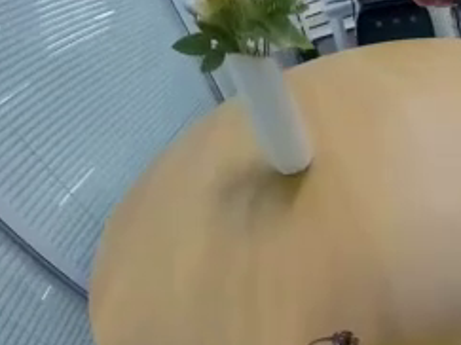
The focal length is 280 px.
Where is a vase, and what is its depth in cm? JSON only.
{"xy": [258, 78], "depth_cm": 33.3}
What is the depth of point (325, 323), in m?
0.247
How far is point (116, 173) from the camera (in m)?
0.789
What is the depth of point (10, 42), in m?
0.502
